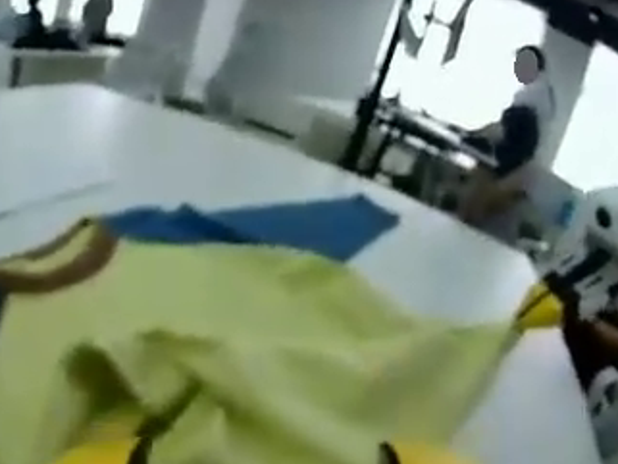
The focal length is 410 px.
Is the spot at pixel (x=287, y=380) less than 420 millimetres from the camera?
Yes
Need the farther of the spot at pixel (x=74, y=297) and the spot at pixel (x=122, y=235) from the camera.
The spot at pixel (x=122, y=235) is deeper.
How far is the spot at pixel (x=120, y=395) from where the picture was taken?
Its depth is about 164 millimetres.
